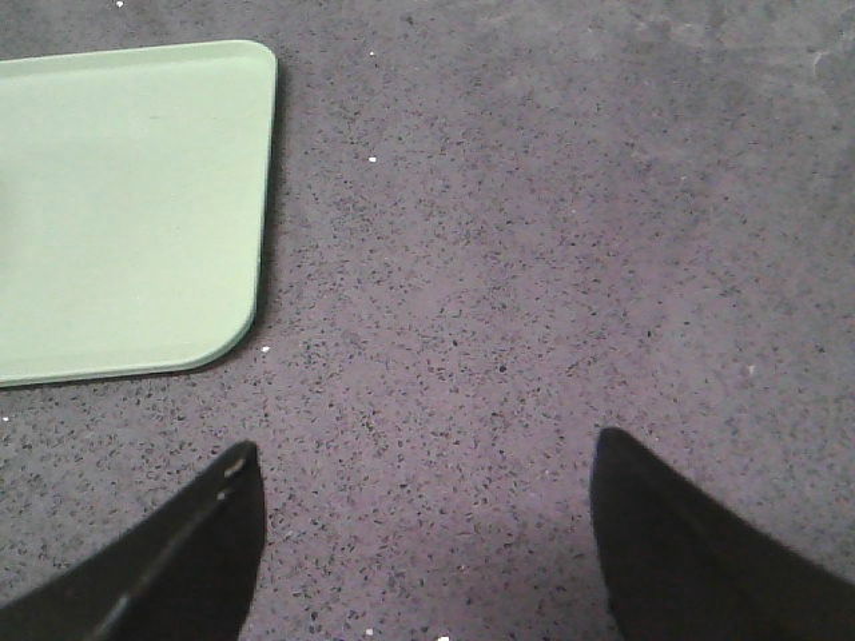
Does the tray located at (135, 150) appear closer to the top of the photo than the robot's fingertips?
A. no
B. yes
B. yes
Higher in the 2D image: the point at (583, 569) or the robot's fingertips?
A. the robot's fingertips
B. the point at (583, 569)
A. the robot's fingertips
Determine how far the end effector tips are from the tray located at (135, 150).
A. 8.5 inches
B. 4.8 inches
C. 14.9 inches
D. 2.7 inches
C. 14.9 inches
